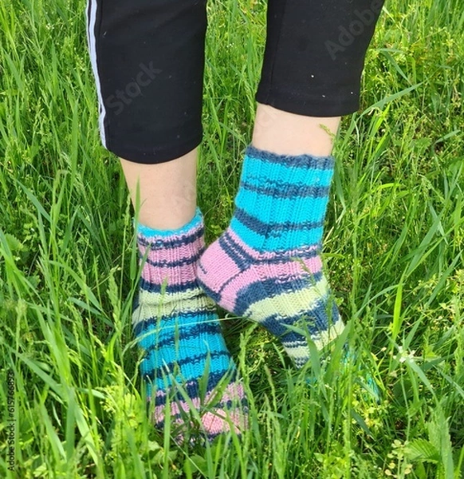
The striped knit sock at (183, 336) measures 9.0cm across.
